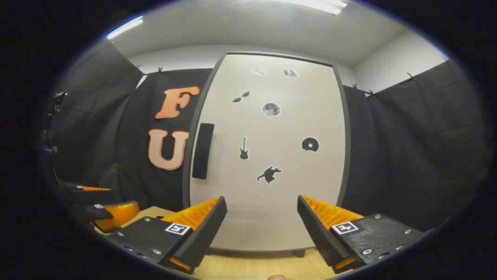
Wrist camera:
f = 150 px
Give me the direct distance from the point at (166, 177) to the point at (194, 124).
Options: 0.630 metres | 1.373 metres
0.630 metres
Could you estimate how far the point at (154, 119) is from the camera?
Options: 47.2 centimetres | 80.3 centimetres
80.3 centimetres
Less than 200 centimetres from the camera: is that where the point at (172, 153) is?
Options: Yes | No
Yes
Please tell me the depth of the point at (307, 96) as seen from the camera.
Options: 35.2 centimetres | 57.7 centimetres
35.2 centimetres
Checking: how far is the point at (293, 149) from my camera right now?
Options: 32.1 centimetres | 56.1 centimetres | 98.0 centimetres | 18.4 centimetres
32.1 centimetres
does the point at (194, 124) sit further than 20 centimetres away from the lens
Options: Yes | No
Yes
